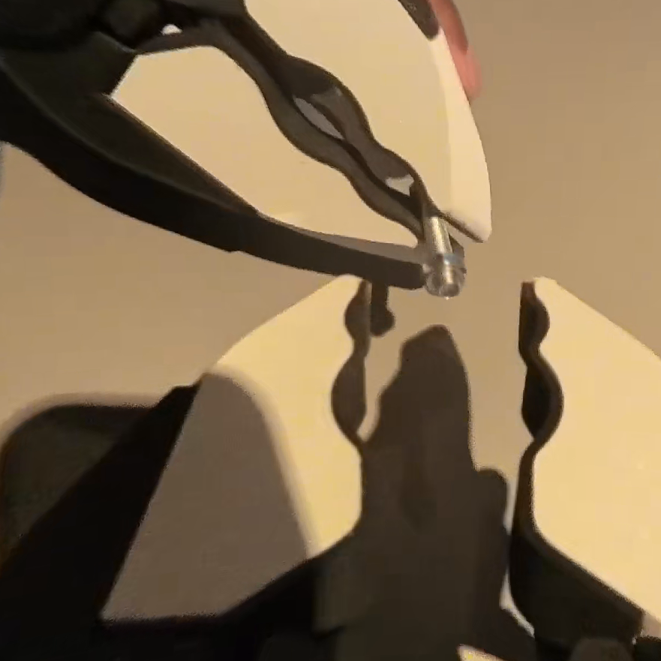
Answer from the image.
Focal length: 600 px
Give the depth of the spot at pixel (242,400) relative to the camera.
About 9.3cm.
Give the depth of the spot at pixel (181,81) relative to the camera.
About 14.2cm.
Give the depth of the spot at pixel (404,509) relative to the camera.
About 16.7cm.
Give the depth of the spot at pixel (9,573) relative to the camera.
About 7.3cm.
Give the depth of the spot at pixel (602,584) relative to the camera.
About 6.1cm.
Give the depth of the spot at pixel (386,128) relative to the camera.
About 14.0cm.
